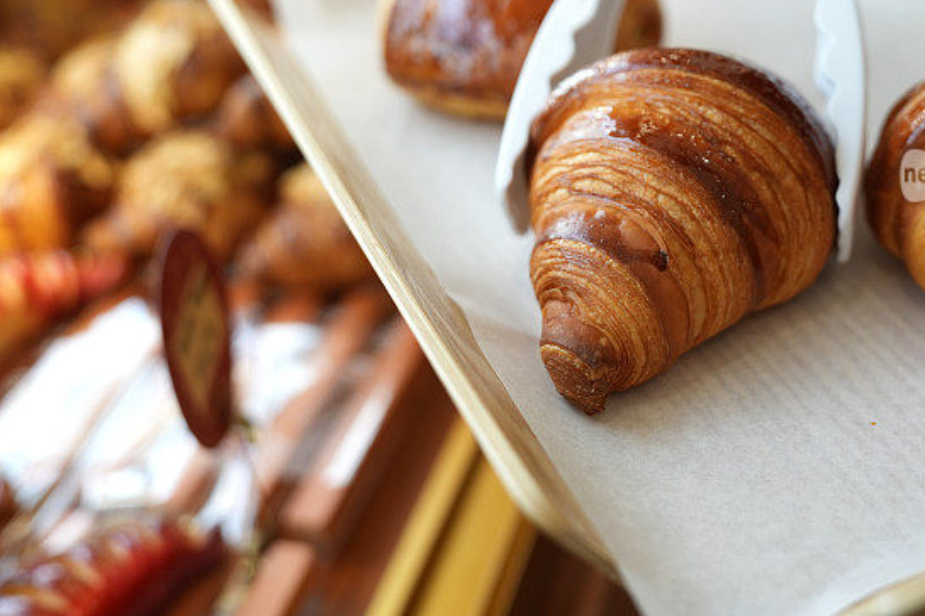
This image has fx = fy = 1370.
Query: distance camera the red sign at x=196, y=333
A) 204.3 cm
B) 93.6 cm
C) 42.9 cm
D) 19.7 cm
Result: C) 42.9 cm
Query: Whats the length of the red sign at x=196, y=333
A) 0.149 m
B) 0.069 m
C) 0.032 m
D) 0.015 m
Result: B) 0.069 m
